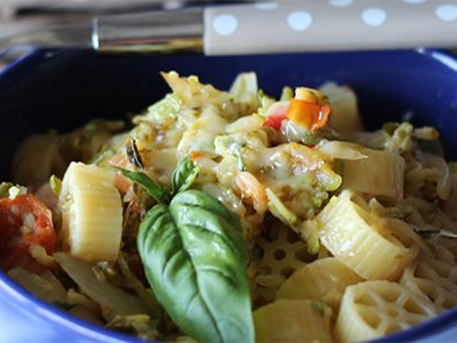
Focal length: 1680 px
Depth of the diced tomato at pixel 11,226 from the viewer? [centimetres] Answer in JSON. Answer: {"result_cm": 42}
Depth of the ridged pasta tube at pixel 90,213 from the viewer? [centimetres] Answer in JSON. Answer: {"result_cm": 40}
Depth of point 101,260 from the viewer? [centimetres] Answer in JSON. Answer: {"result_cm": 40}
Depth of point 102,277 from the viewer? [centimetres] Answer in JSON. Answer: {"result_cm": 40}
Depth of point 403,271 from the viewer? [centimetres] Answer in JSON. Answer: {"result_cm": 41}
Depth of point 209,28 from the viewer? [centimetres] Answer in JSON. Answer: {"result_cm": 45}
